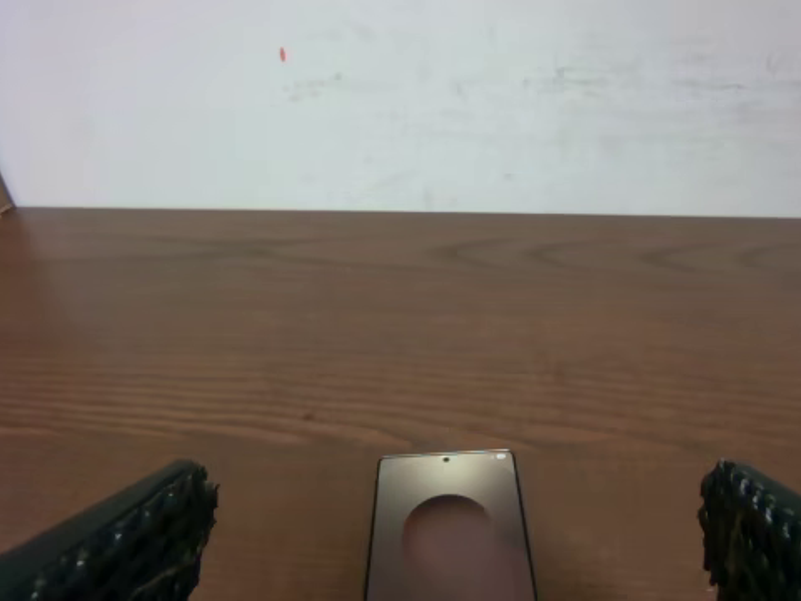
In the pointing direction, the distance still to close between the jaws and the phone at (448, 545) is 0.11 meters.
